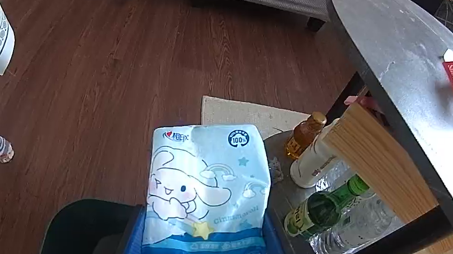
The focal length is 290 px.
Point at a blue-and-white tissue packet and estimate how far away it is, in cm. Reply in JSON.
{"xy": [210, 181], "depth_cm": 12.7}
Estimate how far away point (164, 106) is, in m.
0.786
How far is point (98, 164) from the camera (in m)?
0.647
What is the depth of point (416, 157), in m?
0.132
